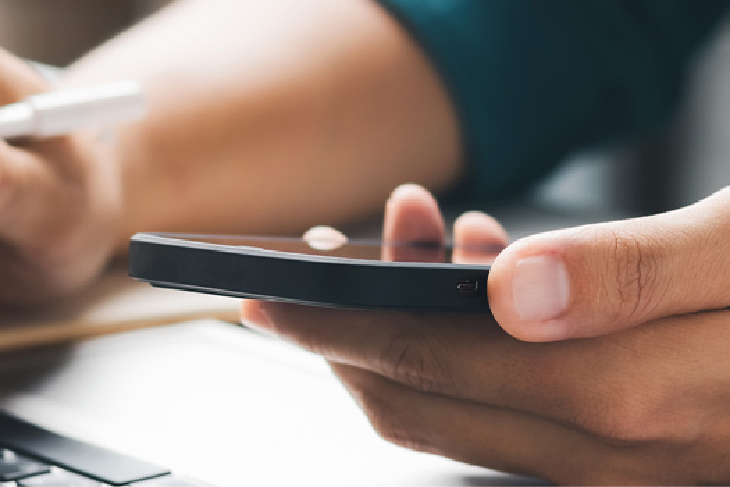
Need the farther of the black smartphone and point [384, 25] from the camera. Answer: point [384, 25]
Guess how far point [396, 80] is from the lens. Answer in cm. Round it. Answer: 76
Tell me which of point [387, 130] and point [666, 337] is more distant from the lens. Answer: point [387, 130]
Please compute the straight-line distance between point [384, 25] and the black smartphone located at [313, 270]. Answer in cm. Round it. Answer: 42
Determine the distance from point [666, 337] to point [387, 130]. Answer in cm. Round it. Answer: 37
